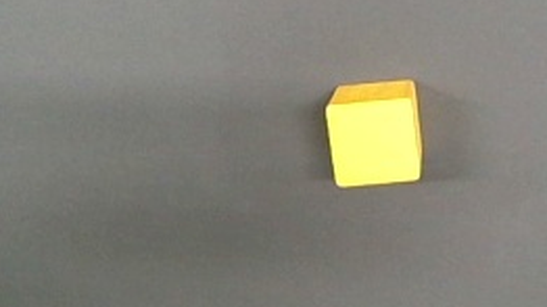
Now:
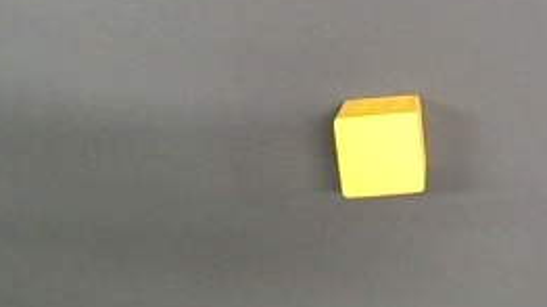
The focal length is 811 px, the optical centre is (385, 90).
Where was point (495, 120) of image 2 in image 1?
[493, 105]
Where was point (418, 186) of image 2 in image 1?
[414, 174]
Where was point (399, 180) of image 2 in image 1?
[394, 168]
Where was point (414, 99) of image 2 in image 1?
[409, 84]
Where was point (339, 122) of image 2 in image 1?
[331, 108]
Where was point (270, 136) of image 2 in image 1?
[261, 124]
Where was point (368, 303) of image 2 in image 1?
[364, 294]
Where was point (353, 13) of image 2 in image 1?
out of view
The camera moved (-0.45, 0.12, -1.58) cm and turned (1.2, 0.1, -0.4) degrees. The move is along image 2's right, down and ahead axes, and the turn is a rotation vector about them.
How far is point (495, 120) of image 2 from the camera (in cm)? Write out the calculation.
Same point in image 1: (493, 105)
Lens distortion: small
With the camera's turn undone = (493, 105) rotated by (-1.2, -0.1, 0.4) degrees = (491, 123)
Shift in x = 491 - 495 = -4 px, too small to triangulate
Estimated depth ≈ 53.1 cm
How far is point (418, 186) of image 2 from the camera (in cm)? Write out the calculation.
Same point in image 1: (414, 174)
Lens distortion: small
With the camera's turn undone = (414, 174) rotated by (-1.2, -0.1, 0.4) degrees = (412, 191)
Shift in x = 412 - 418 = -6 px, too small to triangulate
Estimated depth ≈ 48.8 cm
